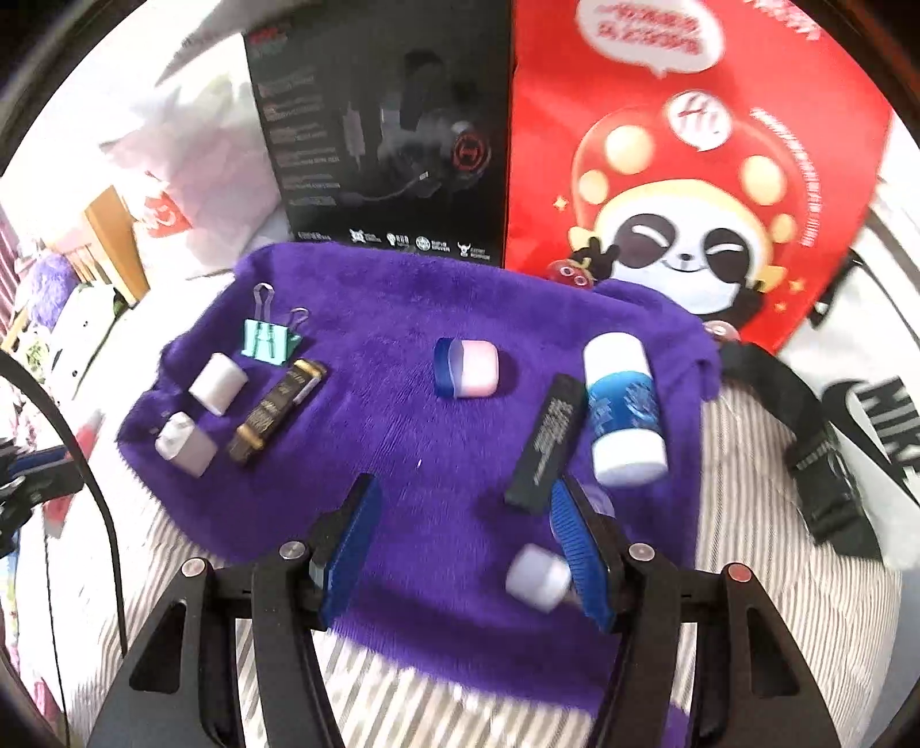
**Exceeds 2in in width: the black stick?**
No

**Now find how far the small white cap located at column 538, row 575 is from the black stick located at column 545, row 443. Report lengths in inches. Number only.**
2.6

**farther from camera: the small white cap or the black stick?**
black stick

